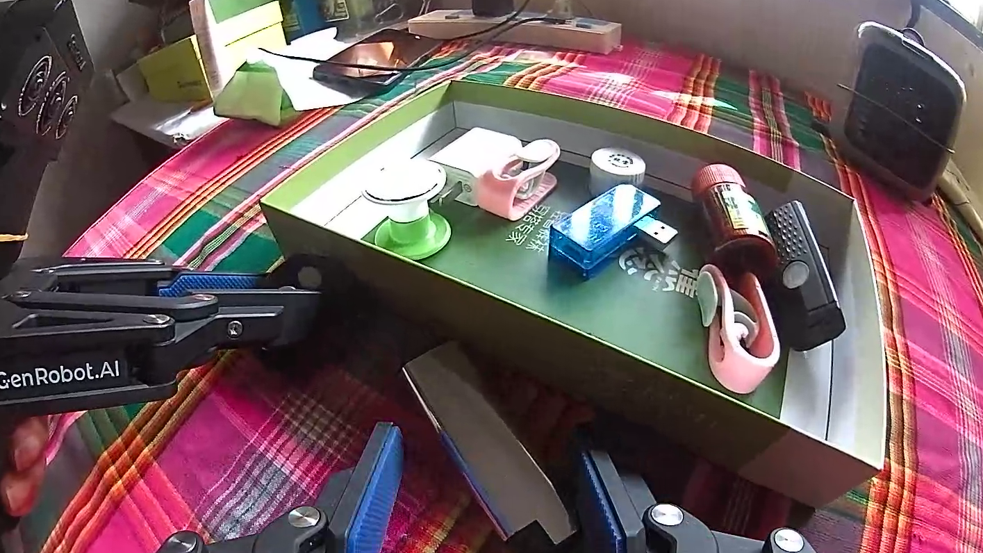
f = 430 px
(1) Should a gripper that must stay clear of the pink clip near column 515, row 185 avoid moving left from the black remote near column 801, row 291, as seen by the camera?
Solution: Yes
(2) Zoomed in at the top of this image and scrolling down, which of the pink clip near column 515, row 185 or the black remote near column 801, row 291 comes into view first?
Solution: The pink clip
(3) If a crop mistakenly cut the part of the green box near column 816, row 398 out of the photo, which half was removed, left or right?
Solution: Right
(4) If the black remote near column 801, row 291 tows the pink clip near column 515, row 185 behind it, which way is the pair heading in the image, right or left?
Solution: Right
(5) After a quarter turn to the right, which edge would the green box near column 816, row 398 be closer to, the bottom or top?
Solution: Bottom
